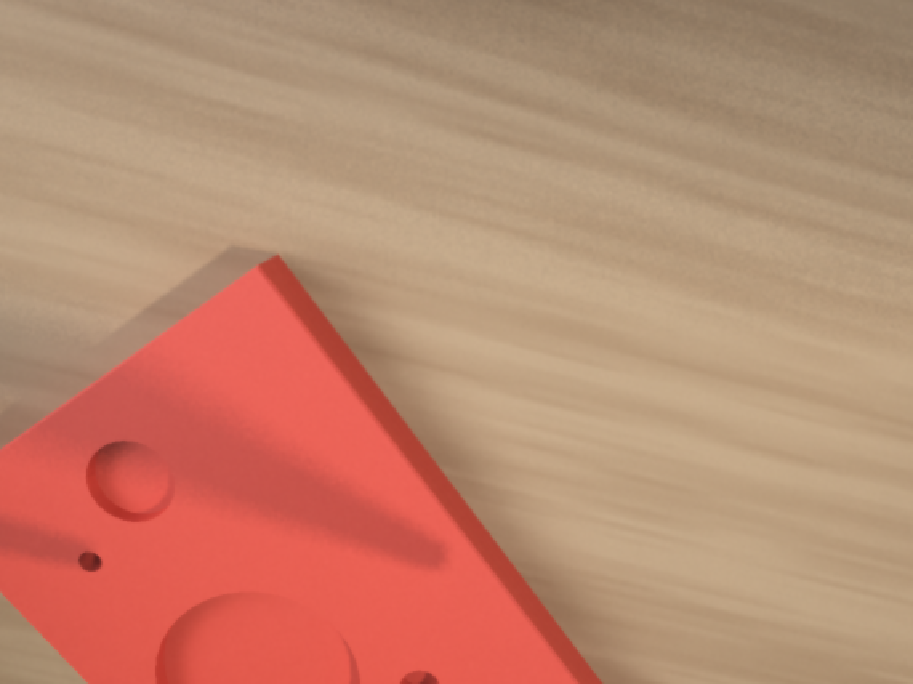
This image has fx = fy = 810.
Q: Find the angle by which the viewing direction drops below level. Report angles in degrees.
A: Roughly 75 degrees
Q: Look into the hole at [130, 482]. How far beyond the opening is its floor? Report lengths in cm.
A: Roughly 0.4 cm
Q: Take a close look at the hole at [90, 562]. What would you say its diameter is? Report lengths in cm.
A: Roughly 0.5 cm
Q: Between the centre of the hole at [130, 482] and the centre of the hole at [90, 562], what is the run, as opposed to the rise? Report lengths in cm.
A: Roughly 2.1 cm
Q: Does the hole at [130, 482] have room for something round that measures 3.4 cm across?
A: No
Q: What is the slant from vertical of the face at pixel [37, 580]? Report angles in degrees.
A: Roughly 90 degrees
